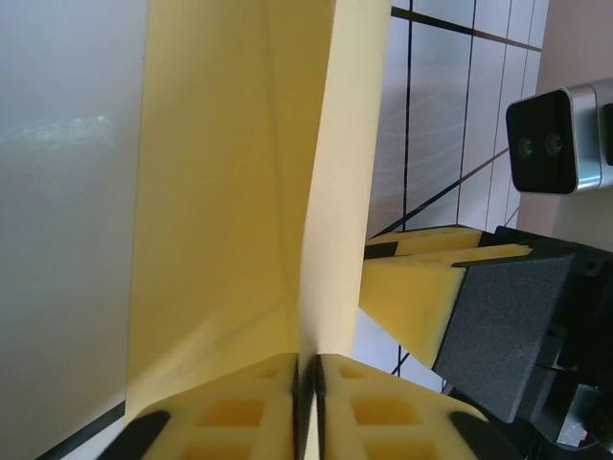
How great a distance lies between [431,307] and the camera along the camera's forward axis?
4.83 inches

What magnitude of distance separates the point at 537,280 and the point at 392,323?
0.159ft

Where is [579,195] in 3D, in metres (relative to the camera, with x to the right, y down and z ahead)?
(0.112, -0.015, 0.152)

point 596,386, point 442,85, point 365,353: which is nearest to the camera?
point 596,386

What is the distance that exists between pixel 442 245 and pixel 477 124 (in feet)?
0.570

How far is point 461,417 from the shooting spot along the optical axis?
0.203 ft

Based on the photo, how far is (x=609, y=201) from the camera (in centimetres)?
14.4

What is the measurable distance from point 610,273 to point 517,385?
0.048 metres

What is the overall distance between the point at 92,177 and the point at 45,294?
2.5 cm

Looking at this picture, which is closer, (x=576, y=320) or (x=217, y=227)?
(x=217, y=227)

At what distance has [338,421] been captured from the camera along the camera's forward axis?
0.201 ft

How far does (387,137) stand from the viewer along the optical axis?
0.583 feet

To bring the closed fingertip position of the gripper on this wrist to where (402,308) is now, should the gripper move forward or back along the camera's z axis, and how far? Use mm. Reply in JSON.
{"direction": "forward", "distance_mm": 35}

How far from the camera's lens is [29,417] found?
7.6cm

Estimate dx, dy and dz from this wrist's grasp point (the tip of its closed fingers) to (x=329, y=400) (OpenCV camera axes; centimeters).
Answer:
(0.3, -0.4, -2.6)

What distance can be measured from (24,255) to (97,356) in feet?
0.094

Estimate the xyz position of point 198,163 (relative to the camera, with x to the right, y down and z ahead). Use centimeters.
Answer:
(-2.7, -1.7, 9.5)

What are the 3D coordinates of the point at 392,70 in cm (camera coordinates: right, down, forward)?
(4.0, -7.3, 17.1)

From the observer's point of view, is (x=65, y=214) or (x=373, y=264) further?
(x=373, y=264)

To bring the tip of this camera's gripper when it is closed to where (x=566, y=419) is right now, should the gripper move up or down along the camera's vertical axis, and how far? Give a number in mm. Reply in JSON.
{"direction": "down", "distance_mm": 30}

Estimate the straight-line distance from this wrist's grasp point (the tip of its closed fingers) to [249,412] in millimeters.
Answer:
25

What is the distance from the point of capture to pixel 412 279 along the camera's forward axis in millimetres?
127

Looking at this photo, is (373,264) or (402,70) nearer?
(373,264)

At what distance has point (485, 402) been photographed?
0.416 feet

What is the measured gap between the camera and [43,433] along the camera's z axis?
7.9 centimetres

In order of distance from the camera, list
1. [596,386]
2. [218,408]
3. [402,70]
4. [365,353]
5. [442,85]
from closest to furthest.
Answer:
[218,408], [596,386], [402,70], [365,353], [442,85]

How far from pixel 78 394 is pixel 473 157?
30.0 centimetres
